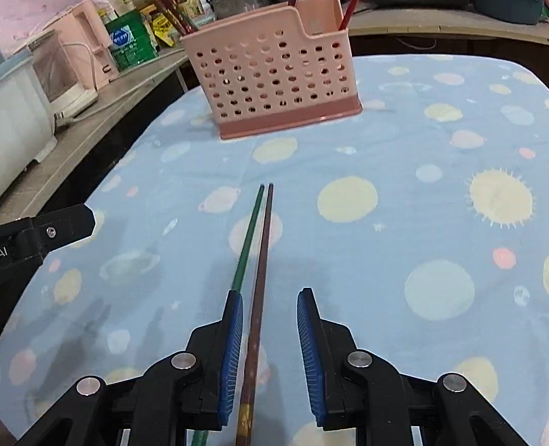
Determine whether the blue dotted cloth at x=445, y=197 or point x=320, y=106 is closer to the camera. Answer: the blue dotted cloth at x=445, y=197
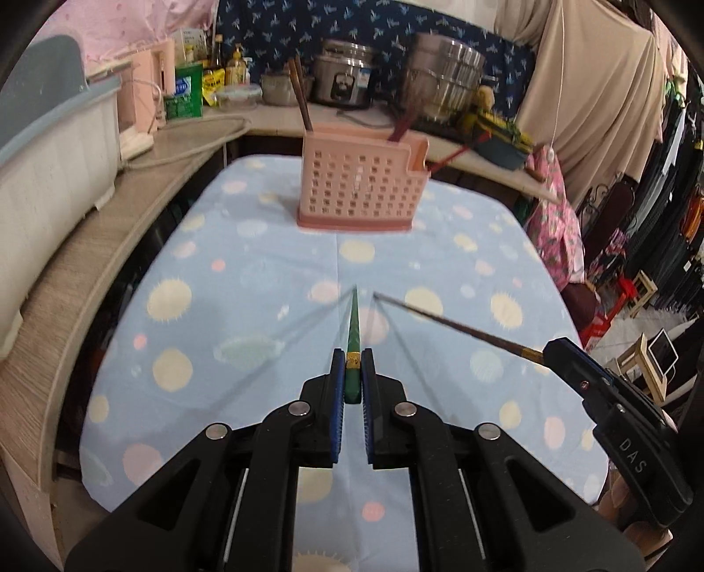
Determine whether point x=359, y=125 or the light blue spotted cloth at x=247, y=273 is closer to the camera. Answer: the light blue spotted cloth at x=247, y=273
